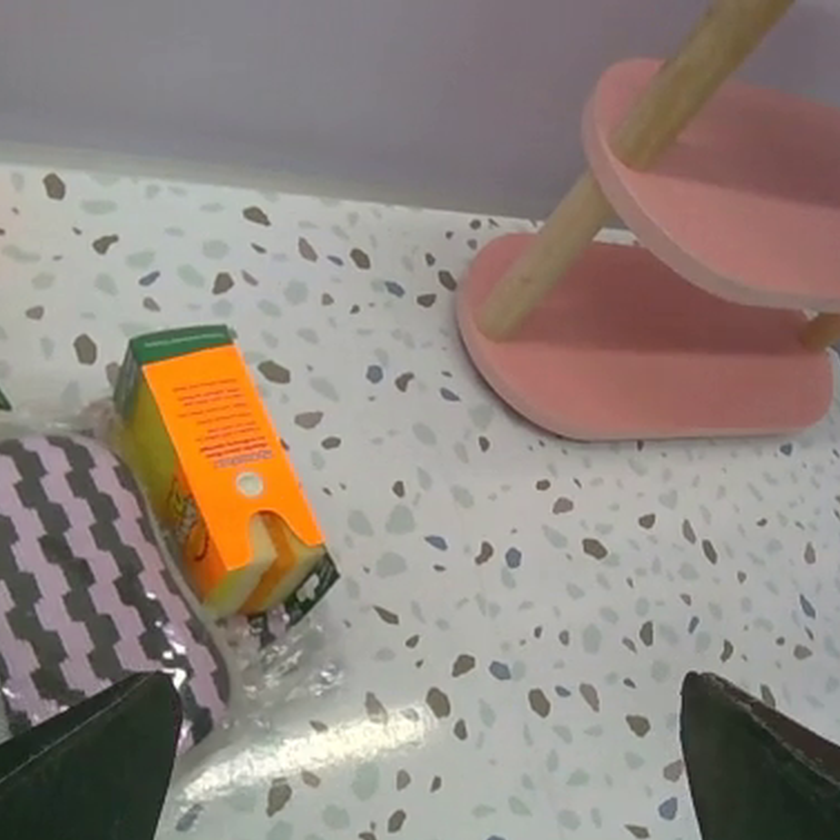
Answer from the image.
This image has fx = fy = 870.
[request] If the purple zigzag packs at 47,569 gets towed away from the middle of the image, which side goes first, left or right?
[reply] Left
[request] Would the purple zigzag packs at 47,569 be left of centre in a horizontally flipped copy of this image?
[reply] No
